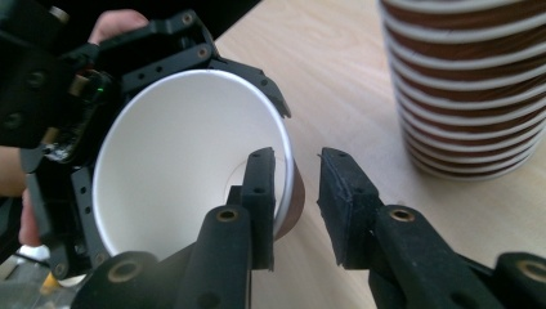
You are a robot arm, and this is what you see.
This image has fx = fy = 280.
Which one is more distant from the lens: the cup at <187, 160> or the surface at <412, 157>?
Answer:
The surface at <412, 157> is the farther one.
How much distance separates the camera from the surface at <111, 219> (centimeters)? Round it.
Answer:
Close to 11 cm.
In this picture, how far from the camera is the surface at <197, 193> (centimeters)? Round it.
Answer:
Somewhere near 17 cm.
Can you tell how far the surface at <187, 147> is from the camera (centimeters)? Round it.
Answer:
16 cm.
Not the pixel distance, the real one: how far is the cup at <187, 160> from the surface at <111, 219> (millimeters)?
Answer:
My estimate is 58 mm.
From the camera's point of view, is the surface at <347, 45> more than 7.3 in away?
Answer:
yes
